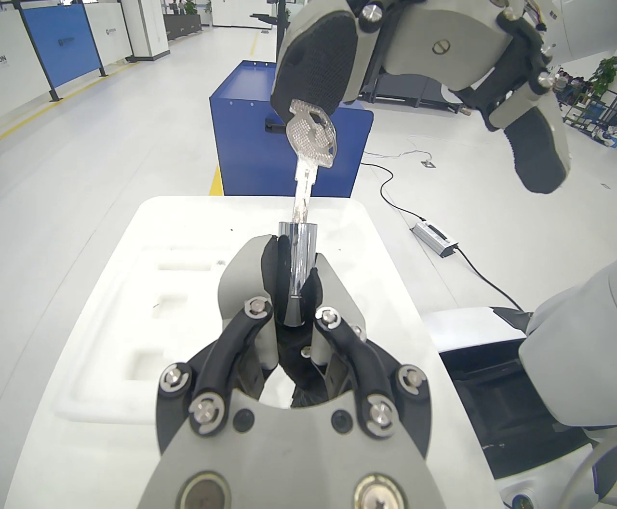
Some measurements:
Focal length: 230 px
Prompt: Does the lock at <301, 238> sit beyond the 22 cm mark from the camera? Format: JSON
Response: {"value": false}

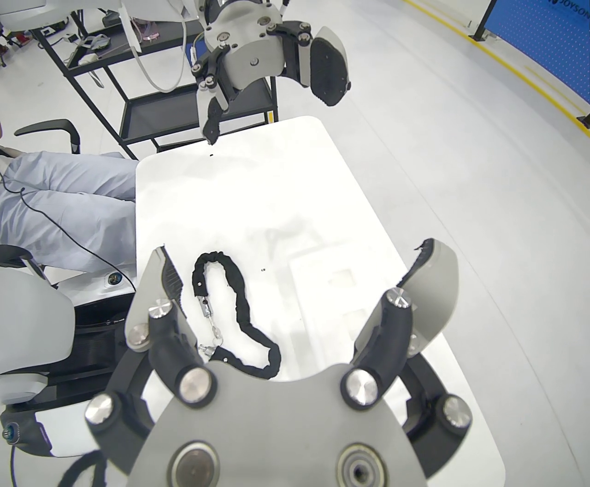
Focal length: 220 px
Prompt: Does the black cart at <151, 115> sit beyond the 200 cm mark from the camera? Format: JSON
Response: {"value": false}

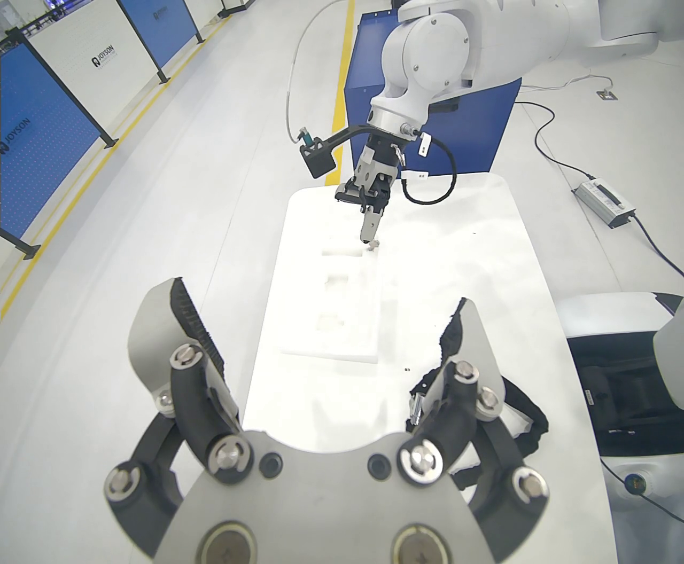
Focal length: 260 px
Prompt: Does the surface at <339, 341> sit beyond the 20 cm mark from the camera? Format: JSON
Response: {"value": true}

